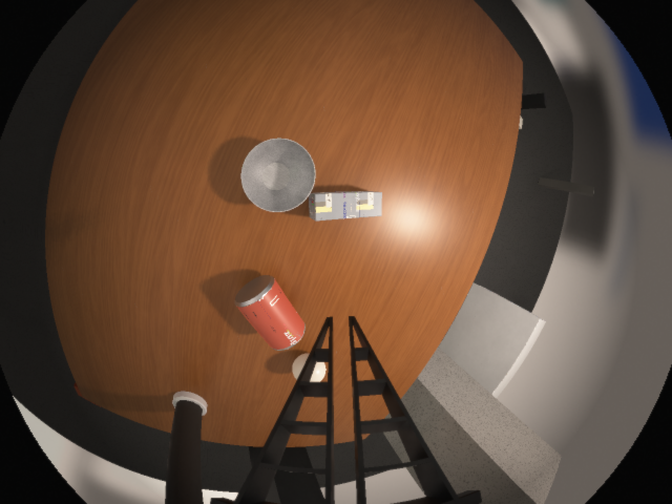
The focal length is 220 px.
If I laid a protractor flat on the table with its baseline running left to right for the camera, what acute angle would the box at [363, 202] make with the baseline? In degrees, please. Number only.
1
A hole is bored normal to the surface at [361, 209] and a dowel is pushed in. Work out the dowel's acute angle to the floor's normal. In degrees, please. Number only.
0
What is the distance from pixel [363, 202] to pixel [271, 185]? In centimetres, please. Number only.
14.4
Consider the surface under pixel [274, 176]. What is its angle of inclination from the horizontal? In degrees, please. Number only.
0
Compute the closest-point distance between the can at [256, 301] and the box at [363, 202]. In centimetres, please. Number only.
10.7
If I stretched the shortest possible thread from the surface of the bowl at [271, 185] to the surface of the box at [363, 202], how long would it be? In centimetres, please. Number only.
0.8
